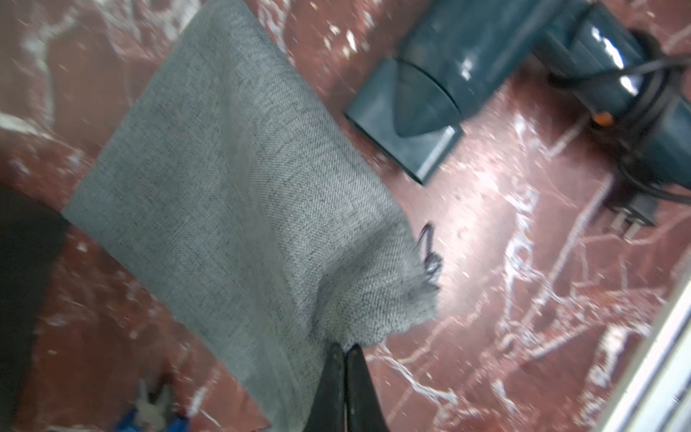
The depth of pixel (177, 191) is 7.3 in.
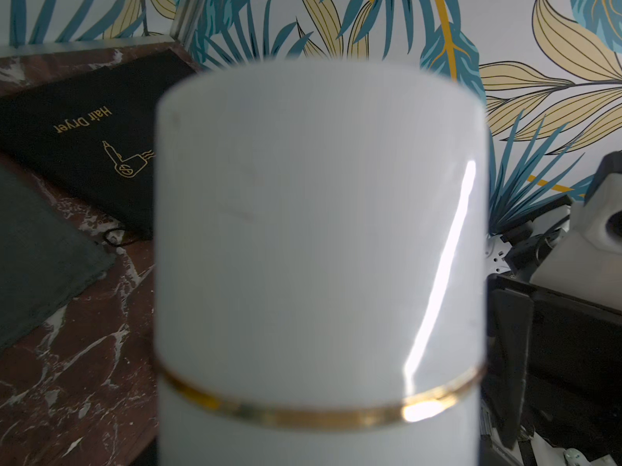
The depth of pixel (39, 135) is 13.9 in.
